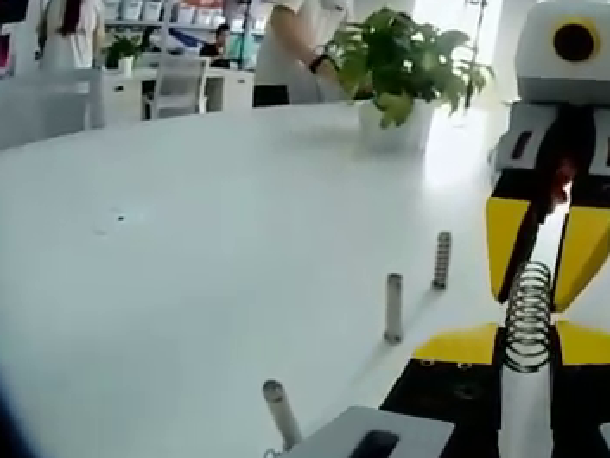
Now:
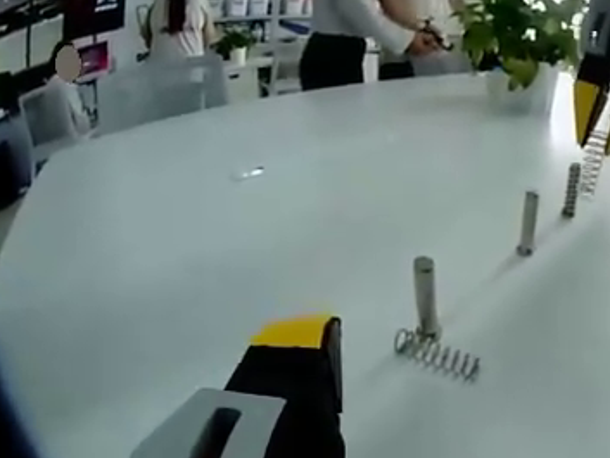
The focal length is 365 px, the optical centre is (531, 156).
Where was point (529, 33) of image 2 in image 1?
[406, 66]
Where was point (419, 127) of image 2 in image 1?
[285, 169]
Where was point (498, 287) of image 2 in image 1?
[366, 387]
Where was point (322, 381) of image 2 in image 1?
on the gripper
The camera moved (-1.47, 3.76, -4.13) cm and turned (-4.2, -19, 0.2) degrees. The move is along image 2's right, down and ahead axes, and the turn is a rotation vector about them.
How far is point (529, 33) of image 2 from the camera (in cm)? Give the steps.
Same point in image 1: (406, 66)
Lens distortion: too large to triangulate
Estimated depth ~ 84.8 cm
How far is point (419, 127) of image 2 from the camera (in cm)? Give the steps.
Same point in image 1: (285, 169)
Lens distortion: too large to triangulate
Estimated depth ~ 68.8 cm
